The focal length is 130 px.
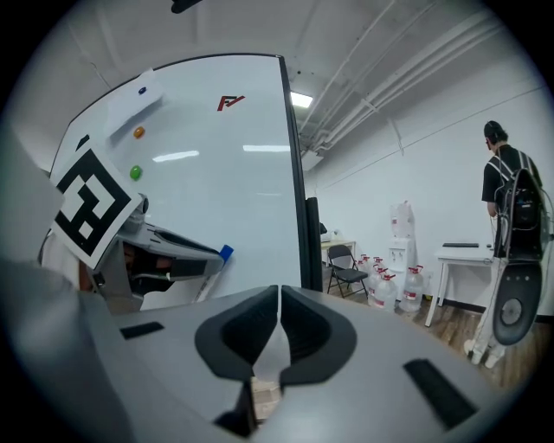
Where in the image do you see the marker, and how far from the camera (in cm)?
[226, 253], 18.5 cm

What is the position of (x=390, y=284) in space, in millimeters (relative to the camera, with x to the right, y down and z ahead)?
(1306, 731, 1159)

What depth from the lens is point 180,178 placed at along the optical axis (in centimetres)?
20.8

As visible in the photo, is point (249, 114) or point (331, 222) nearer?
point (249, 114)

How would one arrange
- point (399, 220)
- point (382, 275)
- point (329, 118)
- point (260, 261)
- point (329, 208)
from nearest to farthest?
point (260, 261)
point (382, 275)
point (399, 220)
point (329, 118)
point (329, 208)

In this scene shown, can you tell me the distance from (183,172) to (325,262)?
336.2cm

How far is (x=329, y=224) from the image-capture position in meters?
3.322

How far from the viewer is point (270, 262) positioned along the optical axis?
0.228 meters

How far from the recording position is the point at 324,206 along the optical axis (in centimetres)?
353.2

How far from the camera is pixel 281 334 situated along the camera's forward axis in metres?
0.204

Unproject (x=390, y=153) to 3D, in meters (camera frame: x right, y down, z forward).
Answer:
(1.847, -1.120, 1.617)

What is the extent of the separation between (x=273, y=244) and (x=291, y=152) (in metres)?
0.188

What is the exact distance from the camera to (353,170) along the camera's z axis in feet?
8.028

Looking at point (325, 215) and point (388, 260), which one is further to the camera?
point (325, 215)

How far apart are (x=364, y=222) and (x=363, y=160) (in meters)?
1.230

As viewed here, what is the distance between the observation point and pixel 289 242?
0.776 ft

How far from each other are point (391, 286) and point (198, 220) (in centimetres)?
189.4

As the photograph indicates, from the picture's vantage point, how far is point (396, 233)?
59.82 inches
